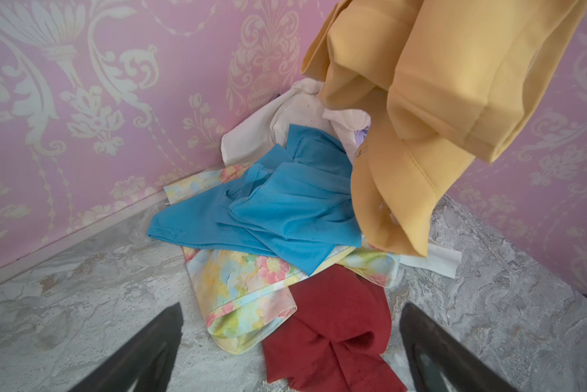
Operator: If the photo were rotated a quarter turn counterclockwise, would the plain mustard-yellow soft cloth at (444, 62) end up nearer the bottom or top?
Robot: top
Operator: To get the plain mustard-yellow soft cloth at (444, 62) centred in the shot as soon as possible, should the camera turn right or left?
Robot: right
